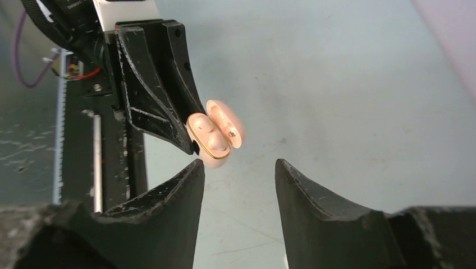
[request] Please tell me how long the lid is. [meters] No need to be exact. Return JSON.
[reply] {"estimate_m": 0.05}
[request] Ignore everything else; how wide is the charging case? [meters] No need to be exact. Return JSON.
[reply] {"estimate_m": 0.04}
